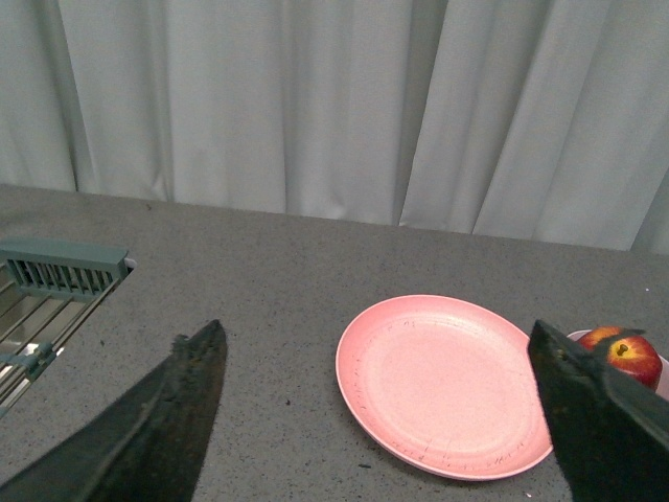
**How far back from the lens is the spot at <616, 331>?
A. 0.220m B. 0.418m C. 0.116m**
B

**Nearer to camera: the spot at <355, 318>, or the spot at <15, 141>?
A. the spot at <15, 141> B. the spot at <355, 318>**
B

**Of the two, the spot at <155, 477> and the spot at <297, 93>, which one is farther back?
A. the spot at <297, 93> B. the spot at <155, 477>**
A

